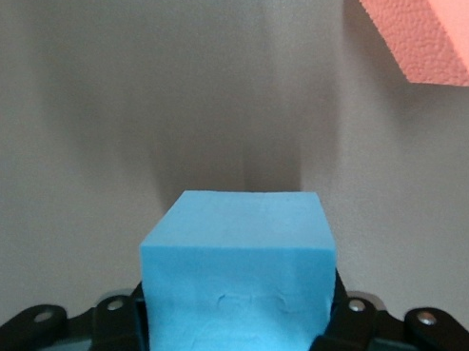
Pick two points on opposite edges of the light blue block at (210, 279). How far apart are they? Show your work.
Physical size ≈ 5.6 cm
Edges: (143, 279), (334, 279)
Size in the image = 334 - 143 = 191 px
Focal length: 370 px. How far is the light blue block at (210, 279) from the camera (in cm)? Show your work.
Distance = focal length * physical size / size in the image = 370 * 5.6 / 191 = 10.8 cm
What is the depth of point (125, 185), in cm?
18.9
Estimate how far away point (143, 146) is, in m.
0.186
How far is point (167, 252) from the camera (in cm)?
10.6
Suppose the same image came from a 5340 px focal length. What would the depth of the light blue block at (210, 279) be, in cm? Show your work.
Distance = focal length * physical size / size in the image = 5340 * 5.6 / 191 = 156.6 cm
